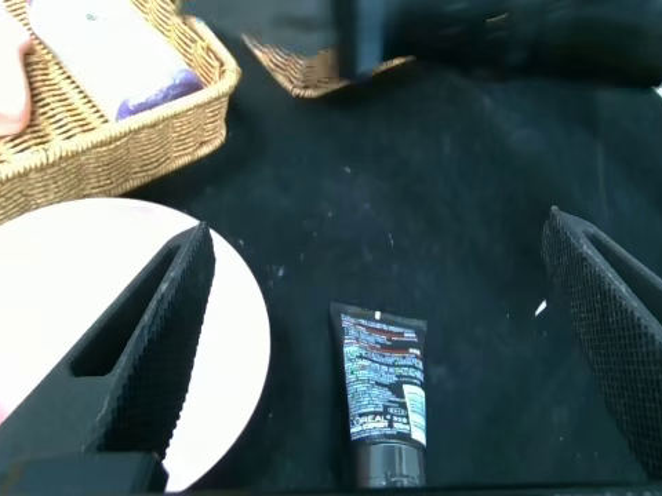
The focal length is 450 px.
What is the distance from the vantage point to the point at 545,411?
33.4 centimetres

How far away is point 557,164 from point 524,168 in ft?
0.170

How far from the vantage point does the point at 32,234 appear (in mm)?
218

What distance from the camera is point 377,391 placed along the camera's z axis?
271mm

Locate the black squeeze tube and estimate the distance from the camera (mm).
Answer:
(379, 393), 271 mm

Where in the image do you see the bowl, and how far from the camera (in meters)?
(31,306), 0.238 meters

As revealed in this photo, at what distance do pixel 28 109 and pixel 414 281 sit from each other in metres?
0.295

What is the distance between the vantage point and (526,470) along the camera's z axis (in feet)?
1.006

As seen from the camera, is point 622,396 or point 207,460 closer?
point 622,396

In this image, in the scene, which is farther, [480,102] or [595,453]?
[480,102]

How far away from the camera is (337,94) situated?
1.393 ft

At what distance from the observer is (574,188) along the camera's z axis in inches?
18.66

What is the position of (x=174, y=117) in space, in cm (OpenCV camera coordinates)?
(-9.9, -8.3, 28.5)

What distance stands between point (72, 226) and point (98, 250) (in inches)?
0.87

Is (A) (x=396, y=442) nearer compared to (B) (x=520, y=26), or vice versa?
(B) (x=520, y=26)

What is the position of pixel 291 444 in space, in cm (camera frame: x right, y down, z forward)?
(-2.3, 11.8, 26.9)

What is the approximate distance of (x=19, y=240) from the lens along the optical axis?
0.216m

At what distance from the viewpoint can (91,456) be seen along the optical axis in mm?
62

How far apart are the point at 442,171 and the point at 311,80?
0.482 ft
